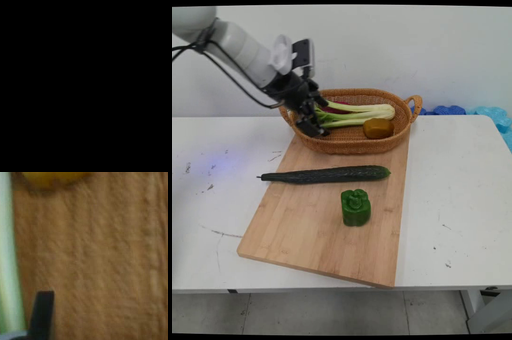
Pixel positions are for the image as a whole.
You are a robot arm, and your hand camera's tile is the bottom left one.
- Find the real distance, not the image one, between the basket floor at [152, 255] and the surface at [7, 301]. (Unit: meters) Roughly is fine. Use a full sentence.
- The segment joining the basket floor at [152, 255] and the surface at [7, 301] has a length of 0.10 m.
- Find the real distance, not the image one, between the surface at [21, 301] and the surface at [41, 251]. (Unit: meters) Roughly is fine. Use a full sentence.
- The segment joining the surface at [21, 301] and the surface at [41, 251] has a length of 0.04 m.
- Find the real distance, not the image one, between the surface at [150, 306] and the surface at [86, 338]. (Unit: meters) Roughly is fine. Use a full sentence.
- The segment joining the surface at [150, 306] and the surface at [86, 338] has a length of 0.05 m.
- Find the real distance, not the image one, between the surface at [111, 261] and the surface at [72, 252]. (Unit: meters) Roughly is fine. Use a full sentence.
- The segment joining the surface at [111, 261] and the surface at [72, 252] has a length of 0.03 m.
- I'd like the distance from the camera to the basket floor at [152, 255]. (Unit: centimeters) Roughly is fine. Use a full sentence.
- From the lens, the basket floor at [152, 255] is about 34 cm away.
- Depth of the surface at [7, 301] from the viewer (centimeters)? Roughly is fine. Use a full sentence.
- The estimated depth of the surface at [7, 301] from the camera is 32 cm.
